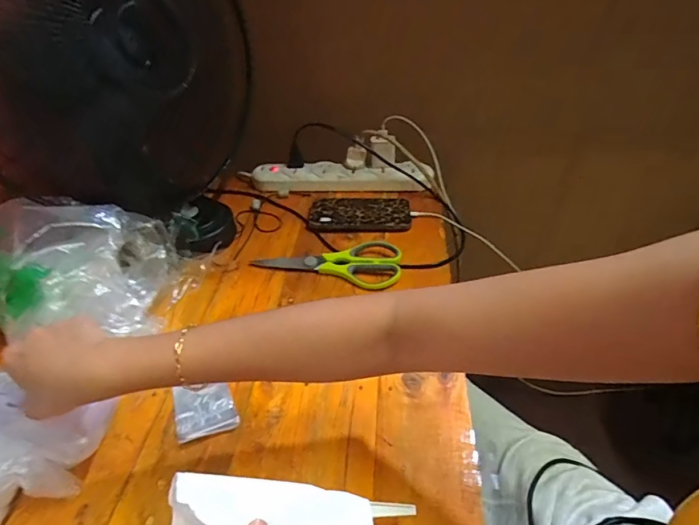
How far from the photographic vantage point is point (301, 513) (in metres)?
0.27

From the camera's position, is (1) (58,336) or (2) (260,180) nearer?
(1) (58,336)

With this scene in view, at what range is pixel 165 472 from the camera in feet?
1.26

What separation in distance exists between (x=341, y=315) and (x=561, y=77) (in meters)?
0.49

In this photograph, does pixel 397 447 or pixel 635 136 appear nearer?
pixel 397 447

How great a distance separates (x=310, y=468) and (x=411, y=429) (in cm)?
9.8

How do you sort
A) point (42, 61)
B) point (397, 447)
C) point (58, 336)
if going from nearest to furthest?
1. point (58, 336)
2. point (397, 447)
3. point (42, 61)

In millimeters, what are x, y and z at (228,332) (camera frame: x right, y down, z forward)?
(-90, 52, 322)

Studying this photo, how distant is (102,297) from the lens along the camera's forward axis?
441 mm

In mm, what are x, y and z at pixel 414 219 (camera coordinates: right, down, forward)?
(97, -64, 652)

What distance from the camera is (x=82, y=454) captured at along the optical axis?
34.6 cm

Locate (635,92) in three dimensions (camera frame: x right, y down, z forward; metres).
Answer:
(0.406, -0.242, 0.617)

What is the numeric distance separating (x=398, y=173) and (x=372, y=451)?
1.489 feet

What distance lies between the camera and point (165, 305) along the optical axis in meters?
0.54

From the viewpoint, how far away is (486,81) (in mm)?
623

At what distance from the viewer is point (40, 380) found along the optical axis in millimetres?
322

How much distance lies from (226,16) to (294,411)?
1.869 feet

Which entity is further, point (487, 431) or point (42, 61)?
point (487, 431)

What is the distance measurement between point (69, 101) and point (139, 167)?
0.347 ft

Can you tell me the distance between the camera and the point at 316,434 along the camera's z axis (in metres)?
0.41

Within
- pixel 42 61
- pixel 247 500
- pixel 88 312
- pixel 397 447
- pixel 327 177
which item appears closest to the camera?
pixel 247 500

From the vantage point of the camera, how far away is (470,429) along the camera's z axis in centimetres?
39.8

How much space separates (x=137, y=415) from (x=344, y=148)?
47.8 cm
